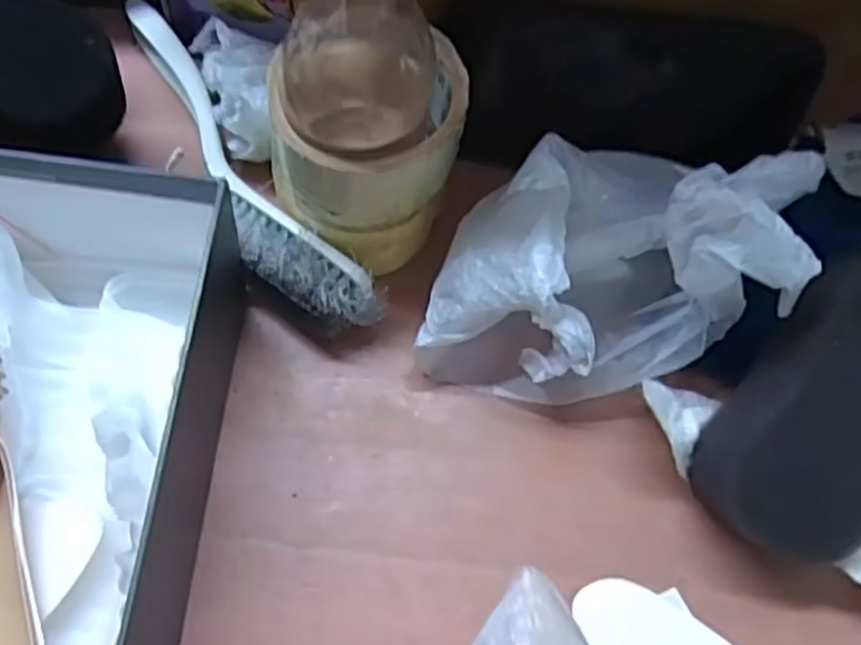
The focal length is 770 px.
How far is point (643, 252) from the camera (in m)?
0.288
